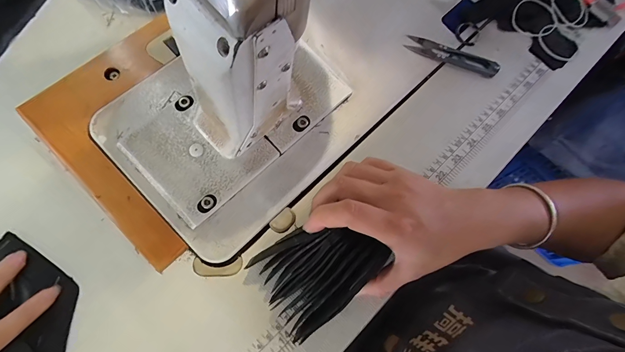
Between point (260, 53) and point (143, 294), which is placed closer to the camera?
point (260, 53)

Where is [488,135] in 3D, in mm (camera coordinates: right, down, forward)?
(180, -41, 330)

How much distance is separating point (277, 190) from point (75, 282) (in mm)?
183

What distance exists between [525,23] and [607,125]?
0.407 meters

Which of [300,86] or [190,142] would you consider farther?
[300,86]

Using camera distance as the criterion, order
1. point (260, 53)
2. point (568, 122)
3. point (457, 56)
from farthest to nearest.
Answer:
point (568, 122), point (457, 56), point (260, 53)

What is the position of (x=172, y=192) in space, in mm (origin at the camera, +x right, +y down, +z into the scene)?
(-120, 14, 278)

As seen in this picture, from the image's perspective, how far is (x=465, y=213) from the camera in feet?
0.831

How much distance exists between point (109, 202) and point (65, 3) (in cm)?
24.8

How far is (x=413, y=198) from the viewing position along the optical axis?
24.0 cm

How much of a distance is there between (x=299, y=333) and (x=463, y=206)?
0.158 metres

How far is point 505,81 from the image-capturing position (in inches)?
13.51

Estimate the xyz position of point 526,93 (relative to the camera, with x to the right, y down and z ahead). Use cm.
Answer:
(22.9, -8.9, 34.6)

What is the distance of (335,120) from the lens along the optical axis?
322mm

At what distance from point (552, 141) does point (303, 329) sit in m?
0.706

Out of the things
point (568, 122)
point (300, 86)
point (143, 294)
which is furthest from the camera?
point (568, 122)

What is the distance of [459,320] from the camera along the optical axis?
29.4 cm

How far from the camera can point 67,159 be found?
28.3 centimetres

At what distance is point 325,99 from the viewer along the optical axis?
315mm

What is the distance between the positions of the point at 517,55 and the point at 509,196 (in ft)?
0.597

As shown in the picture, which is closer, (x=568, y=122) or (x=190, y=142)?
(x=190, y=142)

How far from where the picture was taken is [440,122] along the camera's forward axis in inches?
13.08

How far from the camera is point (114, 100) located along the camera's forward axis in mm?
294
